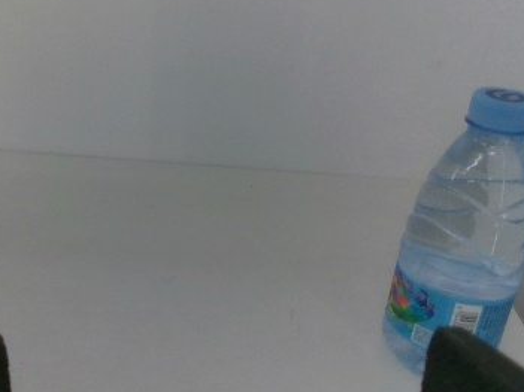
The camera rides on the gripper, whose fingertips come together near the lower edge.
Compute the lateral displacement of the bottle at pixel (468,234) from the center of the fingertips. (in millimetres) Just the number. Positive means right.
+144
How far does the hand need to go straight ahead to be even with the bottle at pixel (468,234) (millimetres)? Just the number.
228
